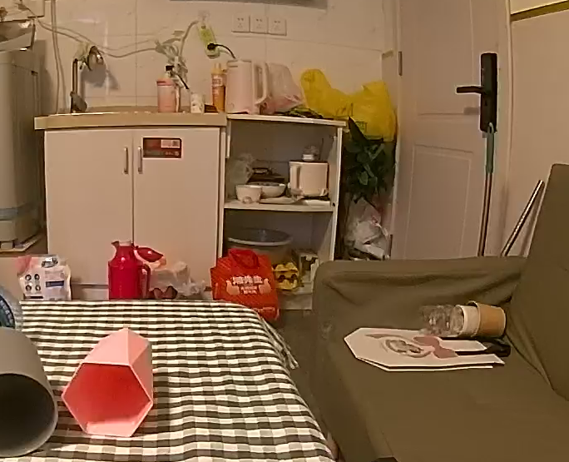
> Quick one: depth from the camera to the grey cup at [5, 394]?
~0.35 m
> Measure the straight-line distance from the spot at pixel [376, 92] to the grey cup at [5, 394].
~2.09 m
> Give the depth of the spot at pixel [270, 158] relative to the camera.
~2.25 m
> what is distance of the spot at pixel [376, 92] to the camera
~2.20 m
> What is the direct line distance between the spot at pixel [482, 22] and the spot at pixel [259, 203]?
~1.15 m
